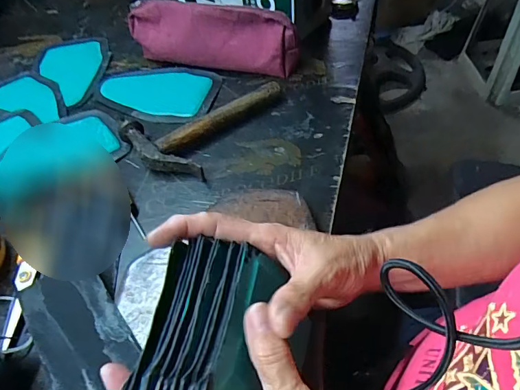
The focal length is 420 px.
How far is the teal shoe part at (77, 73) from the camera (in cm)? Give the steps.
Edge pixels: (37, 66), (107, 66)
Actual size ≈ 9.9 cm
Size in pixels = 107 - 37 = 70 px
Distance from the camera = focal length * actual size / size in pixels = 420 * 9.9 / 70 = 59.4 cm
